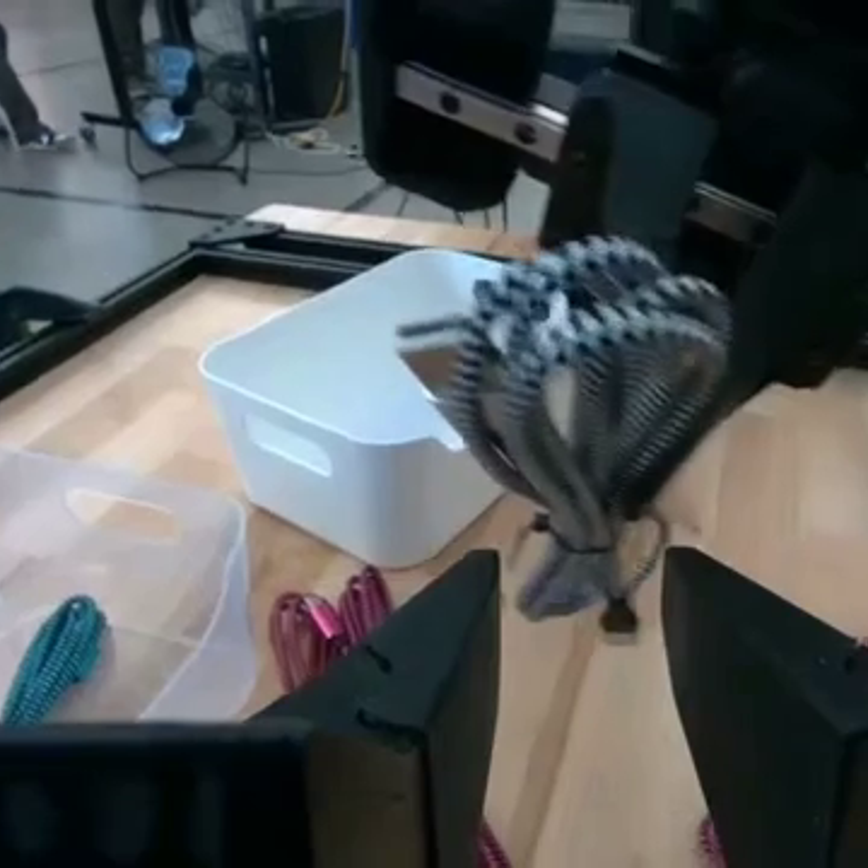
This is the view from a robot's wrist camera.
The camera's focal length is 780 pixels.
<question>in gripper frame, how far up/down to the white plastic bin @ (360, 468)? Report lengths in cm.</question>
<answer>7.3 centimetres down</answer>
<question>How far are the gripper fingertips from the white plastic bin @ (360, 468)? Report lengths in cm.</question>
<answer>24.5 centimetres</answer>
